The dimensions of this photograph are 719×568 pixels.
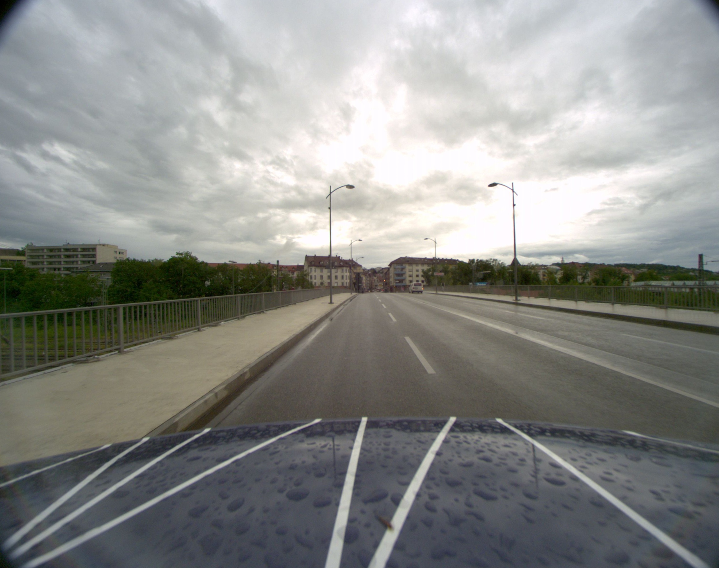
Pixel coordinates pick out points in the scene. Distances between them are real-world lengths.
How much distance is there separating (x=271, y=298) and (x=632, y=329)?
14697mm

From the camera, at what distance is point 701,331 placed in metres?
7.58

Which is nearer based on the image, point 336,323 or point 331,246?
point 336,323

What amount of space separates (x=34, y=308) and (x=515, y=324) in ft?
360

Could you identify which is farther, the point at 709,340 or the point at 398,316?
the point at 398,316

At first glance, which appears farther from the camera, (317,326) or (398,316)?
(398,316)

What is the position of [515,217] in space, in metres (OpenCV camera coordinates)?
(11.28, -4.74, 18.60)

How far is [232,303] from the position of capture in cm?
994

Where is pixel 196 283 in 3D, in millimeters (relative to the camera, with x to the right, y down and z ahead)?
(-49340, -180, 80572)

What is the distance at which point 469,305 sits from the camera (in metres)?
17.6

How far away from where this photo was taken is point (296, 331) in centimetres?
855

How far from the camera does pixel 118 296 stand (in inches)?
2902

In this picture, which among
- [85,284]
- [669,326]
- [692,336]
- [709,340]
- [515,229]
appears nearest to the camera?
[709,340]

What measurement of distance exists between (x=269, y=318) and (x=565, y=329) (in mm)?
11314

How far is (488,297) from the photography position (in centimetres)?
2337

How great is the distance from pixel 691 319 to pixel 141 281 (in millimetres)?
105383

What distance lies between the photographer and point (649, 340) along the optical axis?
6881 millimetres

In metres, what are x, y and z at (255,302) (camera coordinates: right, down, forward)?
(-4.66, 0.86, 11.94)

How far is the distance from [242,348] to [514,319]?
10.4m

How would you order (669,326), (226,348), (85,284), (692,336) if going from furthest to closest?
1. (85,284)
2. (669,326)
3. (692,336)
4. (226,348)

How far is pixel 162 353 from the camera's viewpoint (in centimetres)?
602

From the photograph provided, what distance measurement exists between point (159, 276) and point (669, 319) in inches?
3931

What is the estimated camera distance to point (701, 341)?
6.75 metres
